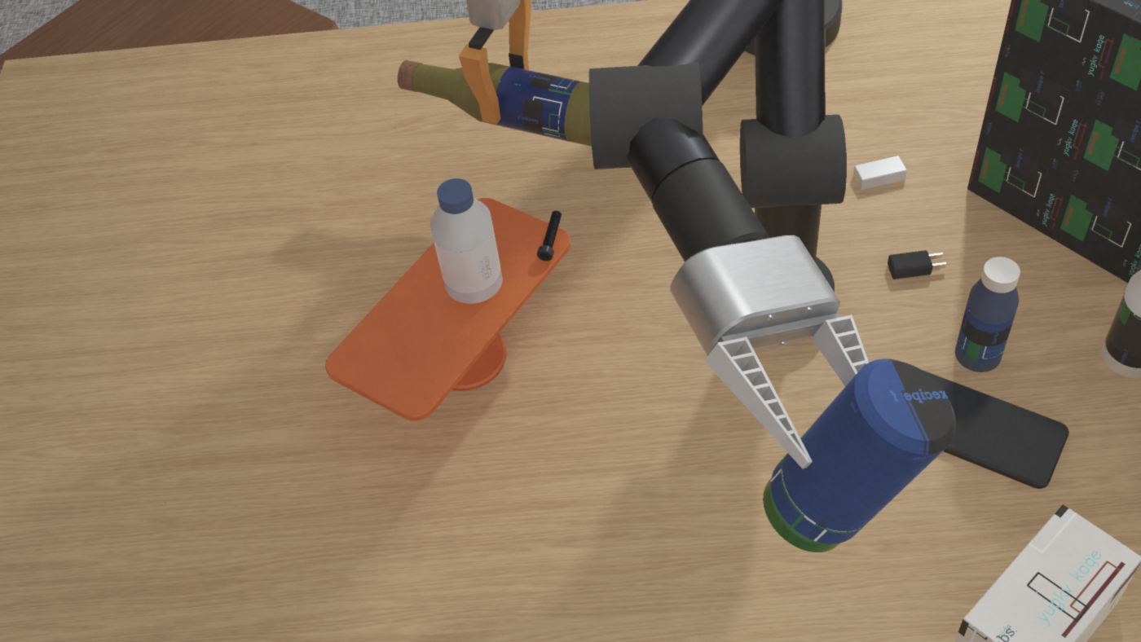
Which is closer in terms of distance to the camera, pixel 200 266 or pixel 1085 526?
pixel 1085 526

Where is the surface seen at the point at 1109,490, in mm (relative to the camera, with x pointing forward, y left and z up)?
(1087, -462, -146)

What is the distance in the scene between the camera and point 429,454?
116.5 centimetres

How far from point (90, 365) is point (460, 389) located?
379mm

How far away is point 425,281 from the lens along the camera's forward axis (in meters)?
1.177

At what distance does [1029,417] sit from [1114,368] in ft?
0.337

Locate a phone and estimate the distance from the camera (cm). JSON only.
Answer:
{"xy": [1003, 436], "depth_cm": 111.9}

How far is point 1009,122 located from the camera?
1.217 metres

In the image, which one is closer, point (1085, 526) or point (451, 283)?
point (1085, 526)

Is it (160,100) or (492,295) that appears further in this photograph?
(160,100)

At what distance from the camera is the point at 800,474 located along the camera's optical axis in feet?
2.688

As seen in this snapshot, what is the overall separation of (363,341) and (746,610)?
40.8 centimetres

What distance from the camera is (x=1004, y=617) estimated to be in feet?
3.089

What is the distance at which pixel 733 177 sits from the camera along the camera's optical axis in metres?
1.355

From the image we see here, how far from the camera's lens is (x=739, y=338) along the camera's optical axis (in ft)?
2.761

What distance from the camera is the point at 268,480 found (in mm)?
1162

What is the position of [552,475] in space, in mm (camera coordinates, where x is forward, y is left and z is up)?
(1141, 16, -139)

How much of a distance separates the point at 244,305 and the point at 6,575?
0.341m
